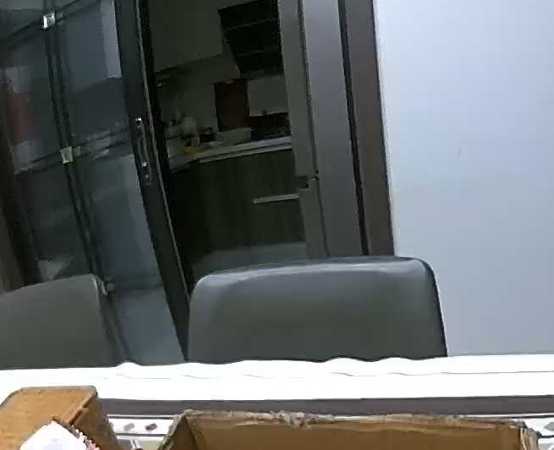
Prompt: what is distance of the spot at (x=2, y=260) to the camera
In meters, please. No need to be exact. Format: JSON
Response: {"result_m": 1.91}

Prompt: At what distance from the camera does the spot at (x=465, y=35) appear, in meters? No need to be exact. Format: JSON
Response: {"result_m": 1.18}

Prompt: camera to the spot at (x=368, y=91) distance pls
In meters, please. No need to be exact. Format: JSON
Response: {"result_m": 1.29}

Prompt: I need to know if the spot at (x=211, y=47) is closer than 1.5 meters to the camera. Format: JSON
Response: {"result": false}

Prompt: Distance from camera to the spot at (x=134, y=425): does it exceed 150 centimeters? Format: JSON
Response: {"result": false}

